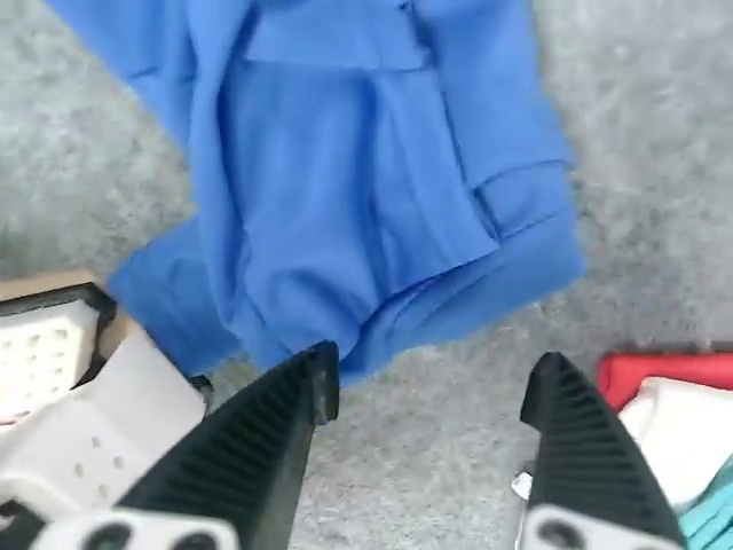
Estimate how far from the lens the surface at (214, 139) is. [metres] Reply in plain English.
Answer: Its depth is about 0.19 metres.
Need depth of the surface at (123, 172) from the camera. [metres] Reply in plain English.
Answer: It's 0.20 metres away.
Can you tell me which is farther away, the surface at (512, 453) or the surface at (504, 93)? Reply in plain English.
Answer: The surface at (512, 453), it's more distant.
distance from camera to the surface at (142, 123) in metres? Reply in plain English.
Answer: It's roughly 0.19 metres from the lens.
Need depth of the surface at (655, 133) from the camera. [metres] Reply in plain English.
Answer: About 0.21 metres from the camera.
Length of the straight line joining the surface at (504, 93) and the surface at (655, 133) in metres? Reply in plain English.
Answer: Best guess: 0.07 metres.
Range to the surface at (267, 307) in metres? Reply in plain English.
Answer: The surface at (267, 307) sits about 0.22 metres away.
